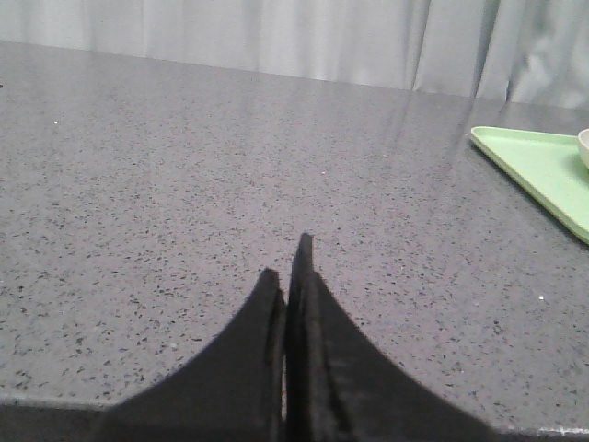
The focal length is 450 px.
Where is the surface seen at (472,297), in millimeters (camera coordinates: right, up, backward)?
(99, -54, -252)

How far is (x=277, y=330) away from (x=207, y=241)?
18.6cm

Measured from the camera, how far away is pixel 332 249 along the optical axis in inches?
11.02

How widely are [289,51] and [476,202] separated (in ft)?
1.496

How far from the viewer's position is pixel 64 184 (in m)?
0.314

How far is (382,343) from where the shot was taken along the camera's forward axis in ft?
0.696

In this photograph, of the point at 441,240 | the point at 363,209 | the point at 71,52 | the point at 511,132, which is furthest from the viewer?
the point at 71,52

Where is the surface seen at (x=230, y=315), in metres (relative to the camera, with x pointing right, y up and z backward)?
(-0.031, -0.055, -0.216)

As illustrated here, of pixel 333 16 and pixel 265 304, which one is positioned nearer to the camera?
pixel 265 304

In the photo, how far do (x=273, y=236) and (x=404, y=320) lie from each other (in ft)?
0.318

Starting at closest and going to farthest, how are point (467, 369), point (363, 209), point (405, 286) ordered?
point (467, 369), point (405, 286), point (363, 209)

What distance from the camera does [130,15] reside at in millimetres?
688

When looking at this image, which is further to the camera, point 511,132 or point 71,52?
point 71,52

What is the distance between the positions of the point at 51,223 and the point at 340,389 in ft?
0.839

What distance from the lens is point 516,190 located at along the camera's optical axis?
40.3 cm

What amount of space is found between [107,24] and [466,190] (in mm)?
589

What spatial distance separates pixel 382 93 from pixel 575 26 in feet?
1.062

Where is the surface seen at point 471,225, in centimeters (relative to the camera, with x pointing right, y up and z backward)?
(12.9, -1.8, -33.2)

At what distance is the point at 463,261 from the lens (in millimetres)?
285

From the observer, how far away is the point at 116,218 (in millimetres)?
282

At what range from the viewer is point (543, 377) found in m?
0.205

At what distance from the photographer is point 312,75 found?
743 millimetres
